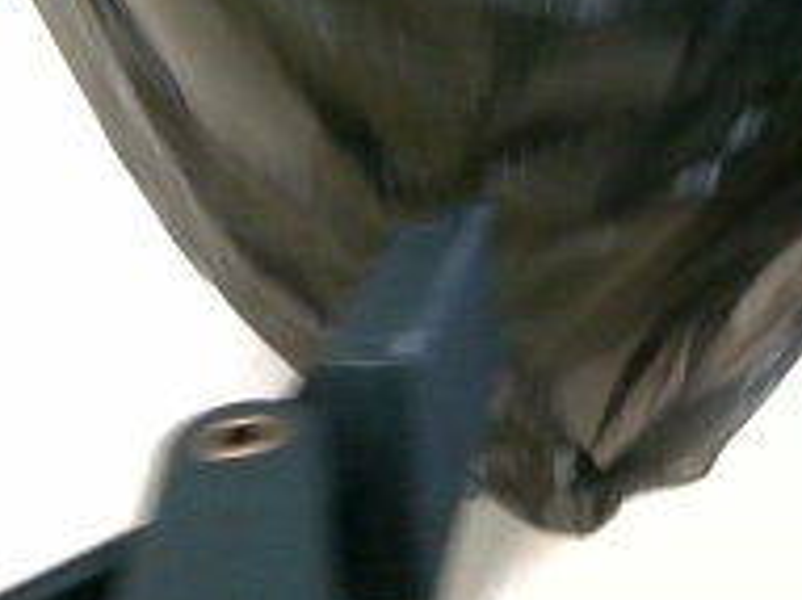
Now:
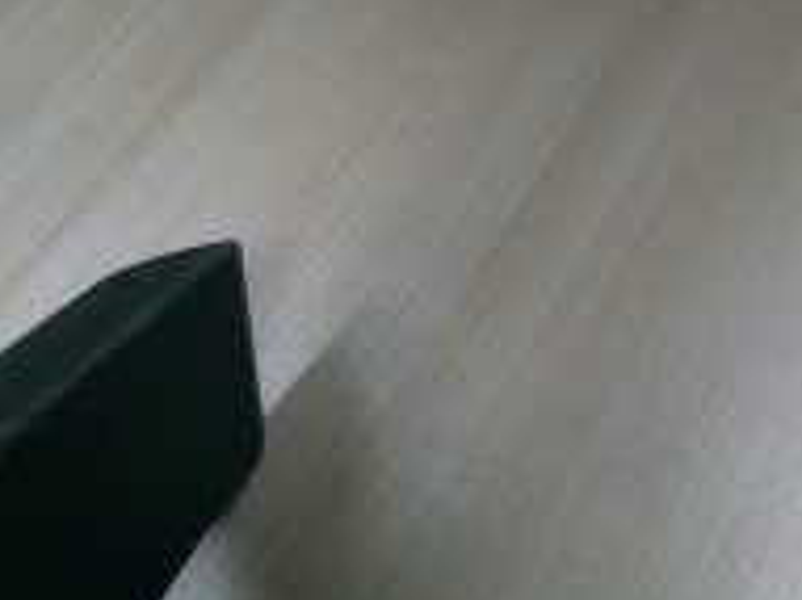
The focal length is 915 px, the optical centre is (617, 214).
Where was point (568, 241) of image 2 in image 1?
out of view
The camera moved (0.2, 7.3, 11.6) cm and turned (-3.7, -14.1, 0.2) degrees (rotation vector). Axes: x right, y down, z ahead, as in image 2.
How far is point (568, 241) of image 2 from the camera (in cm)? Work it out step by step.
In image 1: out of view, so can't triangulate
Depth by eye ≈ 10.7 cm
